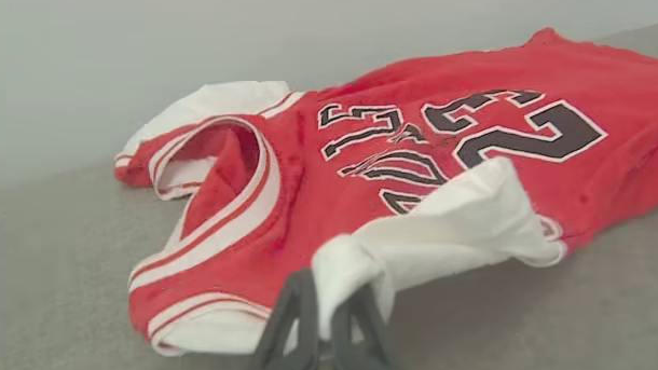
[request] What's the camera depth reading for the spot at (650,41)? I need it in m.
[reply] 0.505 m.
[request] What's the camera depth reading for the spot at (201,30)? I need it in m.
[reply] 0.558 m.
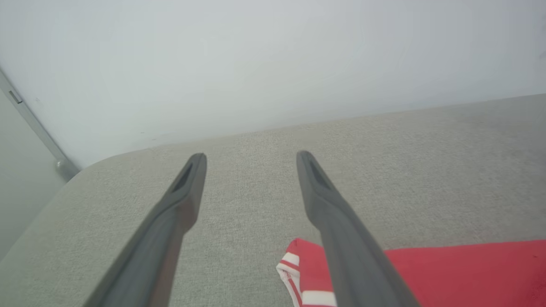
[request] What's the camera depth reading for the spot at (235,223)? I need it in m.
[reply] 0.275 m.
[request] What's the camera depth reading for the garment seen at (454,276)? I need it in m.
[reply] 0.198 m.
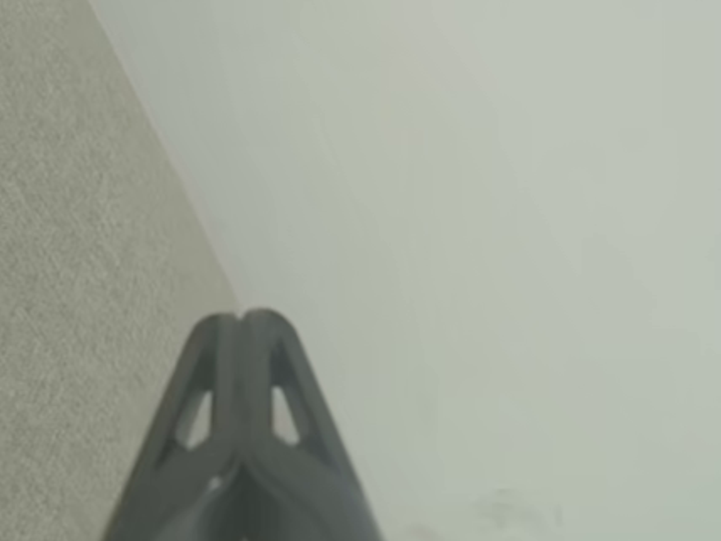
[request] What's the camera depth reading for the spot at (128,192)? I need it in m.
[reply] 0.335 m.
[request] What's the camera depth reading for the spot at (556,332)? I need it in m.
[reply] 0.799 m.
